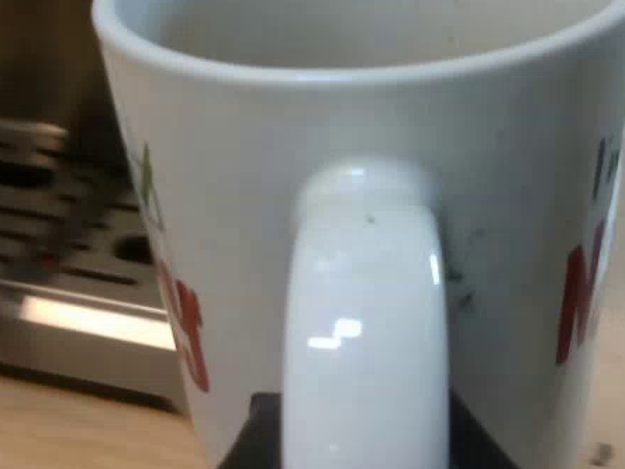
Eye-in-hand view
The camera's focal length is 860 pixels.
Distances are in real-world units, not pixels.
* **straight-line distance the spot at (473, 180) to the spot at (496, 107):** 1.0 cm
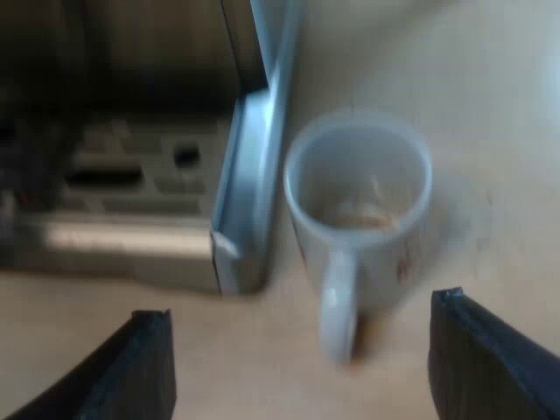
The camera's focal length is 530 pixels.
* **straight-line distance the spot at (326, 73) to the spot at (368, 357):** 25.4 cm
